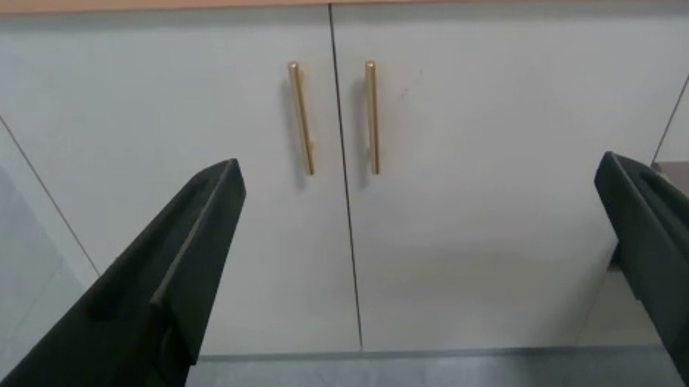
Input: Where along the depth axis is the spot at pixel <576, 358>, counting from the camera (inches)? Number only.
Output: 37.3
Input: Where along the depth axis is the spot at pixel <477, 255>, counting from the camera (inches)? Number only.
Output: 27.5
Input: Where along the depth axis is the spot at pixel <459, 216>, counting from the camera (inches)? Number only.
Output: 25.5
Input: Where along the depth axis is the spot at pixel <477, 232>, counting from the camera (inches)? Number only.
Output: 26.2
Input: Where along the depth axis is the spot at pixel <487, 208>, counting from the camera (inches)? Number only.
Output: 25.0
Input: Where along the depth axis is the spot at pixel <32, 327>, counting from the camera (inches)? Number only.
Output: 26.9
